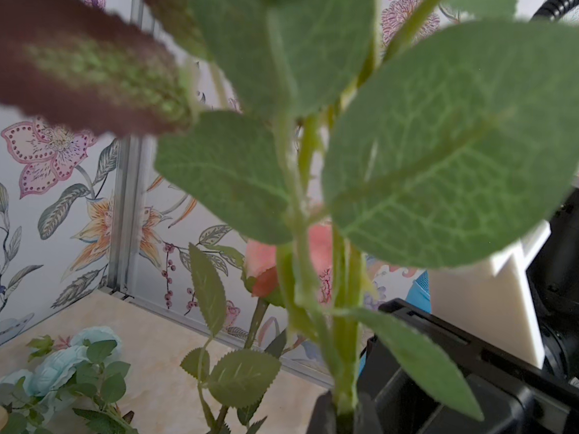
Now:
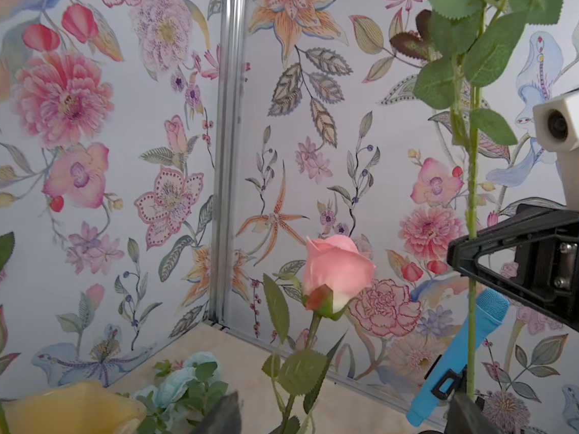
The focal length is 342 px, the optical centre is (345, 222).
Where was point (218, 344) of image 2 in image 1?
[118, 316]
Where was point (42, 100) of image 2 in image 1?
out of view
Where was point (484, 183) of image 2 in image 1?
hidden
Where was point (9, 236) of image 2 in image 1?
out of view
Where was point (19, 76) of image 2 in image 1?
out of view
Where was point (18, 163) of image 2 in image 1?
out of view
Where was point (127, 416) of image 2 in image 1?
out of view
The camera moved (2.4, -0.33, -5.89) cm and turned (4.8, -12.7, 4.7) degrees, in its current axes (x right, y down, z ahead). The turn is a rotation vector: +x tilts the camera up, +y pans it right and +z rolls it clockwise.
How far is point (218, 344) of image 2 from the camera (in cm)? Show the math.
Same point in image 1: (118, 316)
Lens distortion: small, but non-square pixels can throw off triangulation
Depth ≈ 77.7 cm
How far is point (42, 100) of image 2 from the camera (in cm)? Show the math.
Same point in image 1: out of view, so can't triangulate
Depth ≈ 44.7 cm
